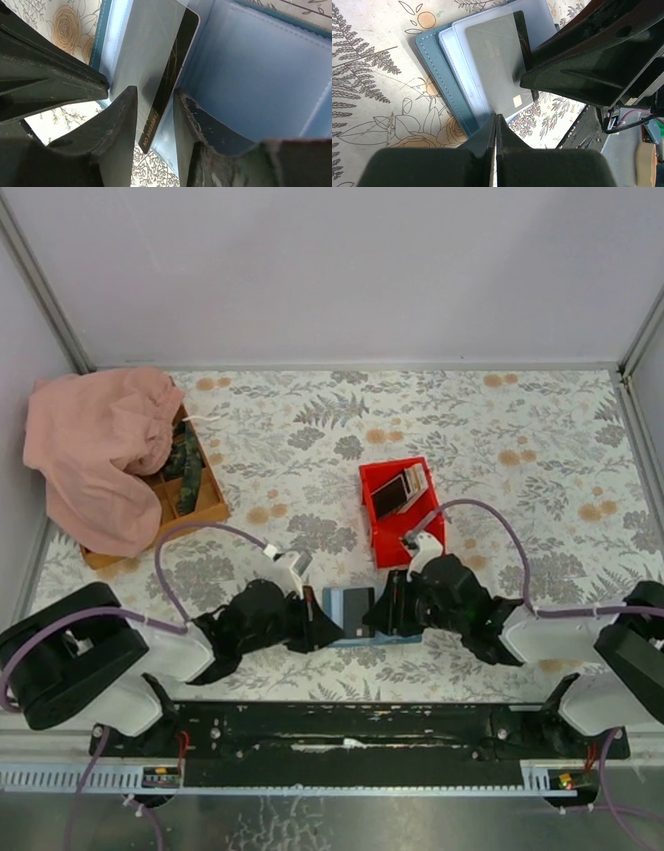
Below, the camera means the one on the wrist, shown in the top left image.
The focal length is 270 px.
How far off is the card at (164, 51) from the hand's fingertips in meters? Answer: 0.024
